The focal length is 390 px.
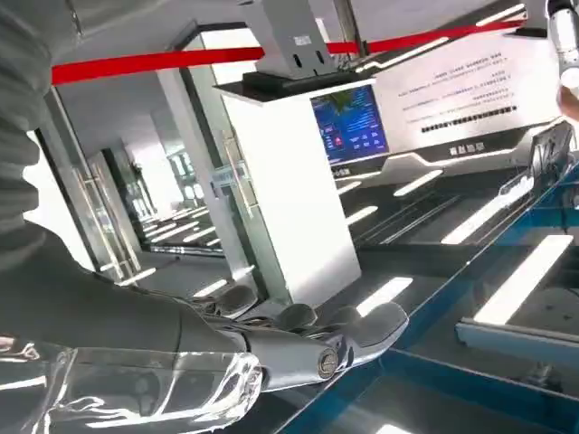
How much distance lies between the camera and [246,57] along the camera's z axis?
133.2 cm

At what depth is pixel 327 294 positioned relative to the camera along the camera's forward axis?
3.856 meters

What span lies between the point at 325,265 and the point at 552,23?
8.904 feet

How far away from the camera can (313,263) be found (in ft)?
12.317

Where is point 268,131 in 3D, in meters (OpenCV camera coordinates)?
(-0.184, -0.747, 3.442)

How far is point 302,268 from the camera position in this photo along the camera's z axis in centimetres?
368.9

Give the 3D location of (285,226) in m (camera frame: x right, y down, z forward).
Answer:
(-0.034, 0.088, 3.576)

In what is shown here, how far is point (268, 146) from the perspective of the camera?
3.447 metres

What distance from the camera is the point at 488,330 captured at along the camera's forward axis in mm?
2342

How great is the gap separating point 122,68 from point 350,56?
102.1 centimetres

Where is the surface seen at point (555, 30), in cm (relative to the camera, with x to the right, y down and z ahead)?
(106.5, -74.8, 151.8)

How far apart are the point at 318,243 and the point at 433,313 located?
51.45 inches

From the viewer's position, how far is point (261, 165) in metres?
3.427

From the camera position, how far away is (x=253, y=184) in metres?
3.390

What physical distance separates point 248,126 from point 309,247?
1250mm

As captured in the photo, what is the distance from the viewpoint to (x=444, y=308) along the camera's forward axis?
2.908m
